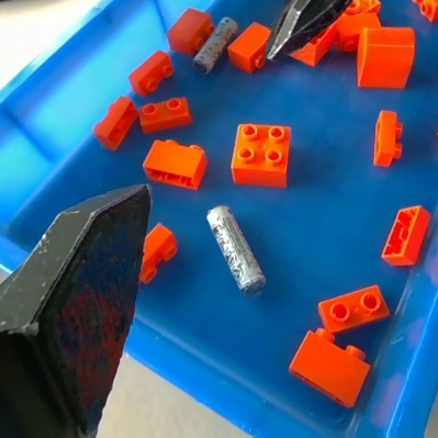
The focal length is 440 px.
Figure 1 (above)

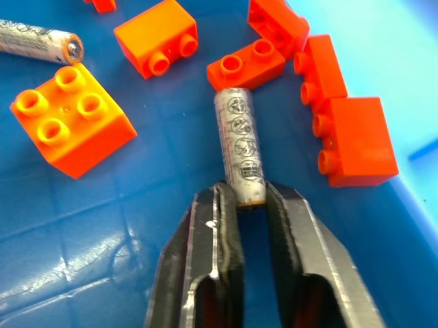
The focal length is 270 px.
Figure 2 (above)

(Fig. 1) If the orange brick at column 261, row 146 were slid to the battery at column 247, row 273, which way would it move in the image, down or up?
down
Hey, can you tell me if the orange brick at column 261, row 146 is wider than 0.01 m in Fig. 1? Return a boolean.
True
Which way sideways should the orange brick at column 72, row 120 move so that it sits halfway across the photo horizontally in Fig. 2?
right
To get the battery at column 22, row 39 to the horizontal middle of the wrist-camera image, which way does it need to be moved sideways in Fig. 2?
right
